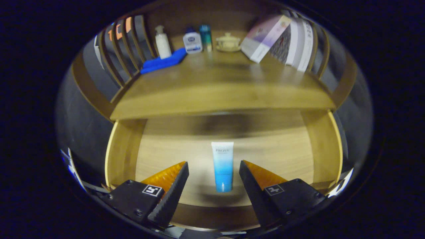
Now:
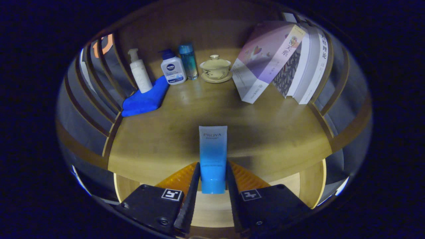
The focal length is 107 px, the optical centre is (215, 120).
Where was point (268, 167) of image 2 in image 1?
[278, 96]
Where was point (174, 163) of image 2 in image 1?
[191, 90]
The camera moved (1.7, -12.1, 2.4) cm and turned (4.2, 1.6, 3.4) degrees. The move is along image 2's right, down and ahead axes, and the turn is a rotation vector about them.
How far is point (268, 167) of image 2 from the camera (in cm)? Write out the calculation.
Match in image 1: (278, 96)
Lens distortion: too large to triangulate
Depth by eye ≈ 13.1 cm
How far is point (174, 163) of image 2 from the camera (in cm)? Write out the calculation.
Match in image 1: (191, 90)
Lens distortion: too large to triangulate
Depth by eye ≈ 14.8 cm
